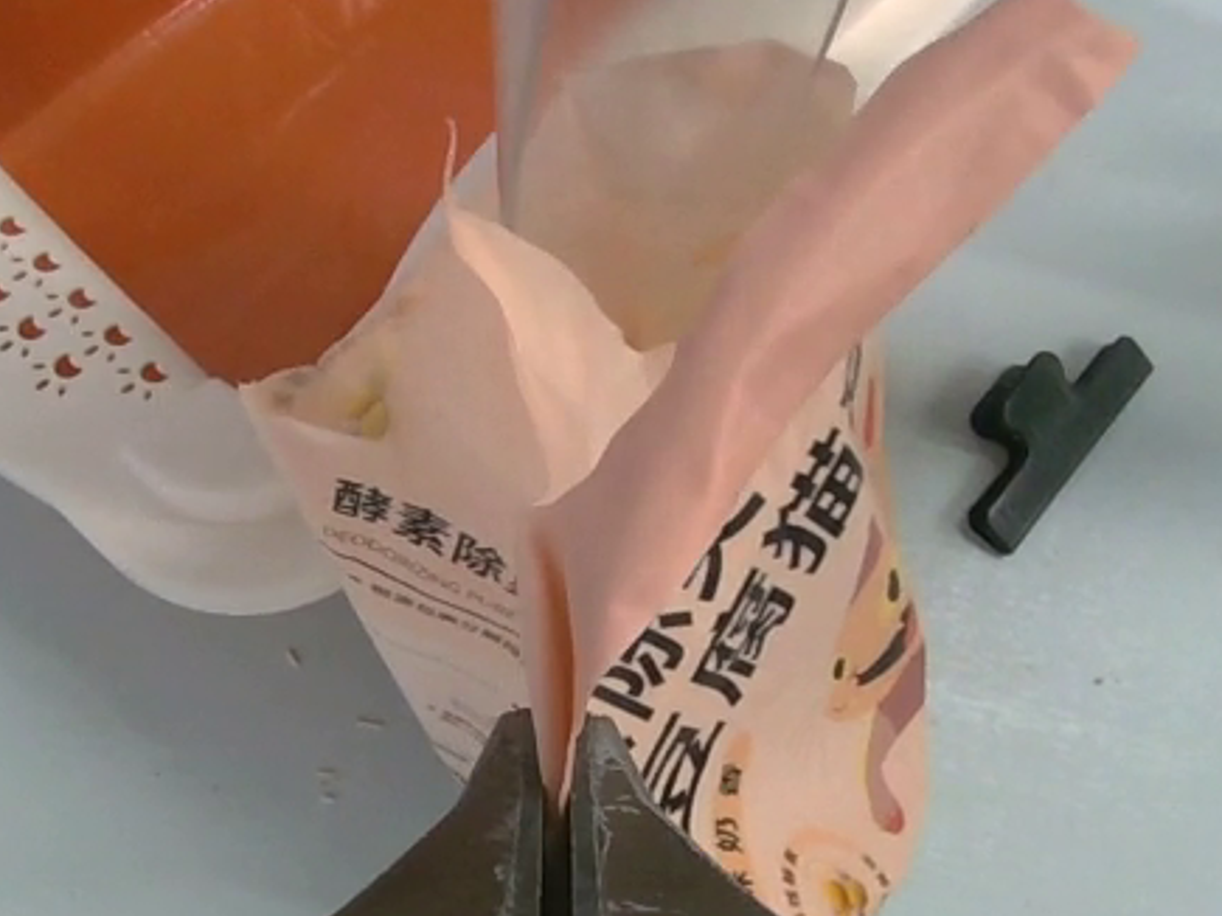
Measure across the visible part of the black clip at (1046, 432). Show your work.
Actual span: about 4.5 cm
Edges: (989, 388), (1082, 459)
Apparent span = sqrt((1082 - 989)^2 + (459 - 388)^2) = 117 px
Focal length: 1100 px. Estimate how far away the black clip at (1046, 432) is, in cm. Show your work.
Depth = focal length * actual span / apparent span = 1100 * 4.5 / 117 = 42.3 cm
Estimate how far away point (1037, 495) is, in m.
0.410
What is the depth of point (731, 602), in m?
0.216
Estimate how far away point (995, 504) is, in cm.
40.6
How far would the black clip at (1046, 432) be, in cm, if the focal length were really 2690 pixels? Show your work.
Depth = focal length * actual span / apparent span = 2690 * 4.5 / 117 = 103.5 cm
